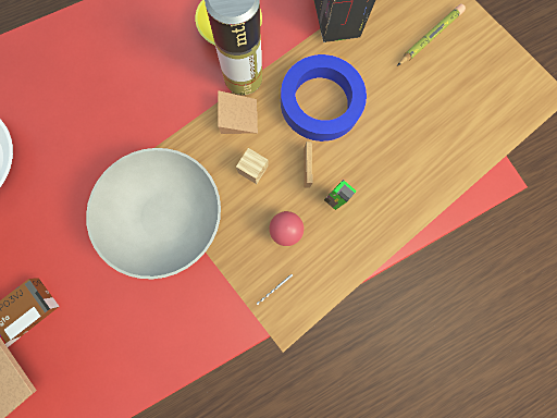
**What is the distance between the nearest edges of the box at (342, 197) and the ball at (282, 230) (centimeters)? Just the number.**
4.3

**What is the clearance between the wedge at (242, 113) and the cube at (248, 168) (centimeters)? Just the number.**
3.2

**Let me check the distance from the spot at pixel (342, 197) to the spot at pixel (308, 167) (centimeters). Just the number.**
6.4

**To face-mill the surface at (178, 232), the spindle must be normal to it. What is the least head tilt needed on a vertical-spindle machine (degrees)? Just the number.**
1

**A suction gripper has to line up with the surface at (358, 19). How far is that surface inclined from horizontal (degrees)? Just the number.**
90

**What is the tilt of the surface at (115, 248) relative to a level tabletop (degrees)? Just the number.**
55

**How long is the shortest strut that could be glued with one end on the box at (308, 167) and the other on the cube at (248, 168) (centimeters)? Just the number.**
4.8

